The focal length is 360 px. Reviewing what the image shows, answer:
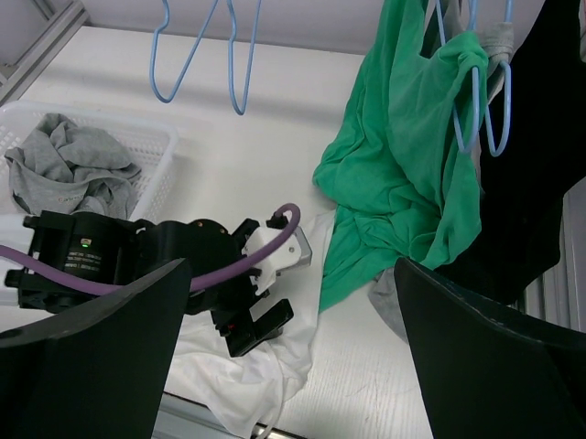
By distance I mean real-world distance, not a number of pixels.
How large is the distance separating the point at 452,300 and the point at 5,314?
0.667m

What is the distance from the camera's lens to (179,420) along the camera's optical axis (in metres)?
0.454

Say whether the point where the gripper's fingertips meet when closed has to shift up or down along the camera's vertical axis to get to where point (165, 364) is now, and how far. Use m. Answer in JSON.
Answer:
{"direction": "down", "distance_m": 0.031}

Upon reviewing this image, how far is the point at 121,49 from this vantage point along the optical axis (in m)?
0.829

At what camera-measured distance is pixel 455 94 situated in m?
0.241

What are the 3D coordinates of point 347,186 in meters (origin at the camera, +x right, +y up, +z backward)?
(0.077, 0.055, -0.515)

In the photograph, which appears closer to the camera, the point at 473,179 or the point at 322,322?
the point at 473,179

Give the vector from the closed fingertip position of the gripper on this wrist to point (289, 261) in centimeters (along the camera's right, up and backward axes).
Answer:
(-0.3, -1.8, -20.0)

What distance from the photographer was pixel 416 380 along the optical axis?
0.455m

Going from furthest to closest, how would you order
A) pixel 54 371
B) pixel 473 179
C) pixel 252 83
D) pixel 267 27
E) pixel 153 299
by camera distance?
1. pixel 267 27
2. pixel 252 83
3. pixel 473 179
4. pixel 153 299
5. pixel 54 371

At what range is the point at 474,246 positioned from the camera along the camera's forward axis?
1.481ft

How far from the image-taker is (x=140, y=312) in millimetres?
104

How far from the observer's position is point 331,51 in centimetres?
76.6

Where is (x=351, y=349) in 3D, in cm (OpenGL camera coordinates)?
(7.7, -16.9, -47.8)

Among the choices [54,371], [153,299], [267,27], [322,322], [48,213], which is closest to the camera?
[54,371]

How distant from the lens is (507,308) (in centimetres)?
9.2

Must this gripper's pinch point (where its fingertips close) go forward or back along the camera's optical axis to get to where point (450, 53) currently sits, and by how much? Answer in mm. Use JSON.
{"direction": "forward", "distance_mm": 93}

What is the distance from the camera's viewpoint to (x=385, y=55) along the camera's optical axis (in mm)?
472

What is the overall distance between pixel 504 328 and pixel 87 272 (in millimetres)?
287

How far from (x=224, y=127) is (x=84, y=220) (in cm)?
43.9

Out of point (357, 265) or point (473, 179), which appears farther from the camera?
point (357, 265)

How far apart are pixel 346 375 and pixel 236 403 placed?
0.146 meters

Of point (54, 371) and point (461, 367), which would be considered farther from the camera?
point (461, 367)

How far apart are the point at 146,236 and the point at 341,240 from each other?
28.9 cm

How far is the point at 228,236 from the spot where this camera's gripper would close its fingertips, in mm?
169

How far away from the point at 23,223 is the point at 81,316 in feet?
0.787

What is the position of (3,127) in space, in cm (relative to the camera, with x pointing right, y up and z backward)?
(-49.8, 16.6, -60.5)
